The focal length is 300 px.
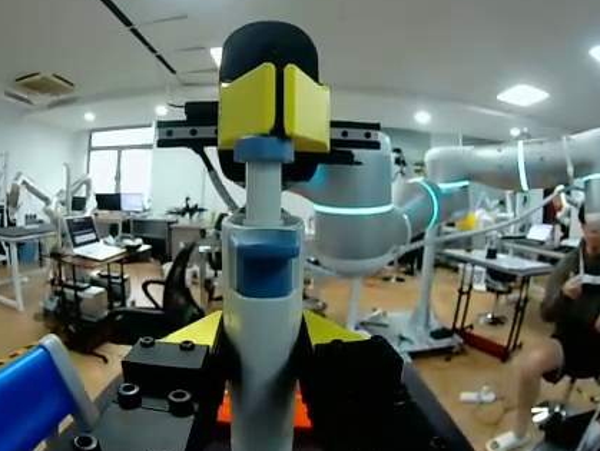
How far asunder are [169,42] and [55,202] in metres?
1.843

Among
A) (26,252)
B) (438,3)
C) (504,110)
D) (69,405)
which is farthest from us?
(504,110)

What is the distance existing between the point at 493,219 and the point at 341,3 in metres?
3.523

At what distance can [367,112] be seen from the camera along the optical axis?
4533 millimetres

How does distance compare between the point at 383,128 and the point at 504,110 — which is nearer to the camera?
the point at 504,110

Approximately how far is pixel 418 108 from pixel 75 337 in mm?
5020

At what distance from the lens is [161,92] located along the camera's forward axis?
3470mm

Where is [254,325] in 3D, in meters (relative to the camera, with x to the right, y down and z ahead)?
(-0.015, 0.034, 0.099)

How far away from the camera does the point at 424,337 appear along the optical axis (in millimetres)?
2198

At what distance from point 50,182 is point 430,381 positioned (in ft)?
20.278

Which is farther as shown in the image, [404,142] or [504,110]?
[404,142]

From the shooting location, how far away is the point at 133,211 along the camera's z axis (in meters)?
4.990

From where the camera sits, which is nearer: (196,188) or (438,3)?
(438,3)

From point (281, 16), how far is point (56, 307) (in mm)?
3199

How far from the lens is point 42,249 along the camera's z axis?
3.410 meters

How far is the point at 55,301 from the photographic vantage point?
205.8cm

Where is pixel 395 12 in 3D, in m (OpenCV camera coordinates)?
(0.830, -1.652, 1.898)

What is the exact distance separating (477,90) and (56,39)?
4.855m

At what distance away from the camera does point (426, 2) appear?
1.684 m

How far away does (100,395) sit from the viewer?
44.3 cm

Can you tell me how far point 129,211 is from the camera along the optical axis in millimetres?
4904

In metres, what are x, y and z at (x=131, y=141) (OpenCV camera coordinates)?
(-3.168, -1.571, 4.944)

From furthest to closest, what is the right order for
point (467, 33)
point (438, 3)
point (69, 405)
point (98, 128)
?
point (98, 128) > point (467, 33) > point (438, 3) > point (69, 405)
